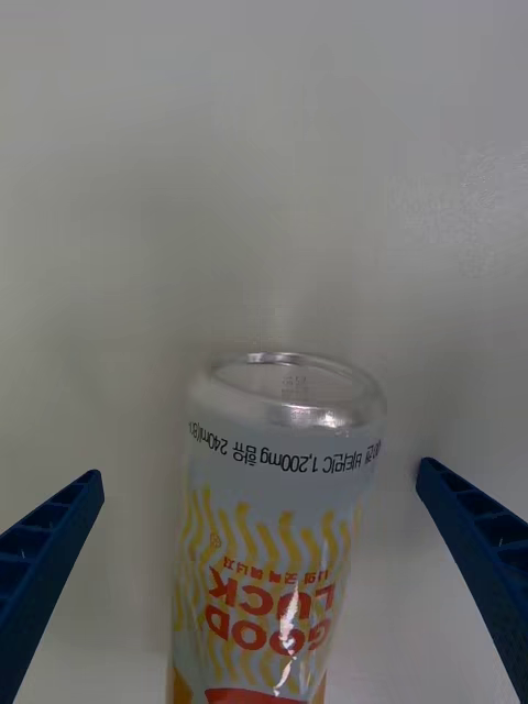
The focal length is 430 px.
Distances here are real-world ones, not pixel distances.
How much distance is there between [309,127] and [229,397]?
0.083 meters

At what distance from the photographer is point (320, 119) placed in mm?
123

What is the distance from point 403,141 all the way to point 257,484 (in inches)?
3.98

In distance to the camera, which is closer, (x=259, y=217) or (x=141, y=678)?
(x=259, y=217)

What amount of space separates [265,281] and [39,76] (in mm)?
96

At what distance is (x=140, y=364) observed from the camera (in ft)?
0.493

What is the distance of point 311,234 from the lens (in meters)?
0.131

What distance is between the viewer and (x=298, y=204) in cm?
12.9

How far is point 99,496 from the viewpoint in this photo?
0.147m

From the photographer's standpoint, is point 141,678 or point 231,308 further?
point 141,678

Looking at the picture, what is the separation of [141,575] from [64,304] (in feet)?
0.361

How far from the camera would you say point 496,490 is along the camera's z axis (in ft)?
0.452

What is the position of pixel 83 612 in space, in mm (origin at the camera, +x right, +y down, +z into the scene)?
(-76, 110, 180)

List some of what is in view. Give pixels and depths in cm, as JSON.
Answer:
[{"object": "orange-and-white can", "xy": [282, 529], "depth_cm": 9.6}]

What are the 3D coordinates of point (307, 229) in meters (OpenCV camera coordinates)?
(0.014, -0.037, 0.131)

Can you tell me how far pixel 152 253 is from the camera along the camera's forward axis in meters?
0.141

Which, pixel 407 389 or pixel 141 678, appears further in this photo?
pixel 141 678

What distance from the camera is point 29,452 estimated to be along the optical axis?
0.548 ft
